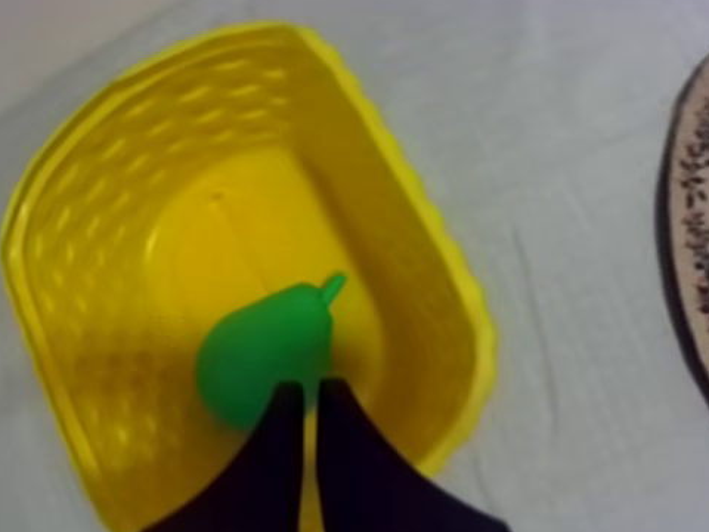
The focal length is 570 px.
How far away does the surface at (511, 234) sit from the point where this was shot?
0.330m
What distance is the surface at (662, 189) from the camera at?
0.319m
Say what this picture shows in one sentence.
A green toy pear lies in a yellow plastic basket on a pale, wrinkled surface, with dark gripper fingers reaching in from the bottom edge.
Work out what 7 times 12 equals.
84
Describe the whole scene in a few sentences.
A yellow plastic basket with a textured inner wall sits on a whitish, creased covering, and a smooth green pear-shaped object lies inside it. Two dark gripper fingers extend over the basket from the bottom of the view. At the right edge, part of a rounded beige object with dark markings and a dark rim is visible.
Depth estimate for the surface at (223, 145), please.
0.341m
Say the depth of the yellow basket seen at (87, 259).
0.308m
